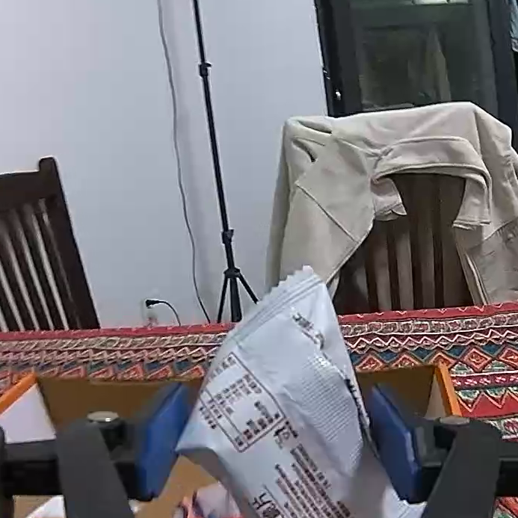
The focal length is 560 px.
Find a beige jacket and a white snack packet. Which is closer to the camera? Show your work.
Beige jacket: at (338, 167), depth: about 116.0 cm
White snack packet: at (279, 423), depth: about 11.7 cm
Compare the depths: 11.7 < 116.0
Closer to the camera: white snack packet
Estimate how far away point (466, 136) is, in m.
1.092
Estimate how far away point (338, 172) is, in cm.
116.2
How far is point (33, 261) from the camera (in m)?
1.080
